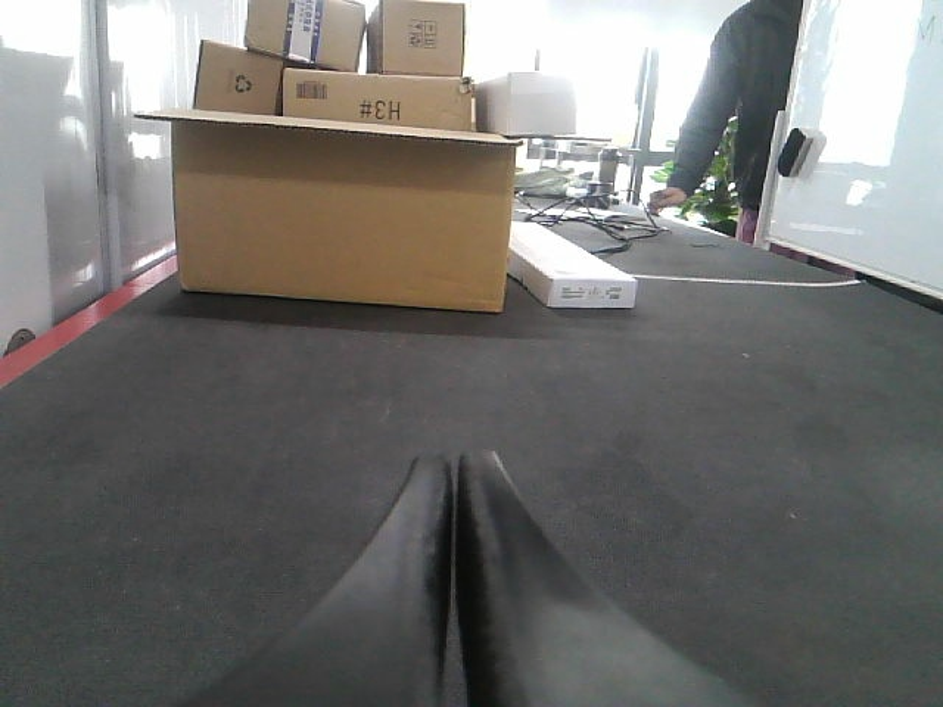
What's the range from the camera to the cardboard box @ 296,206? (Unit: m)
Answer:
0.950 m.
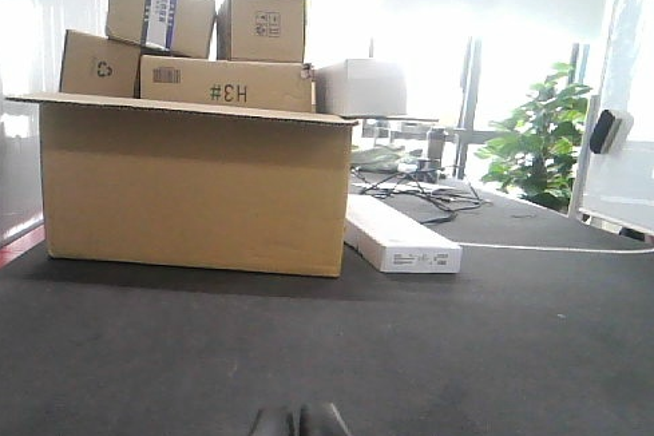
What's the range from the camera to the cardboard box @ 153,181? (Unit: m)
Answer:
0.951 m.
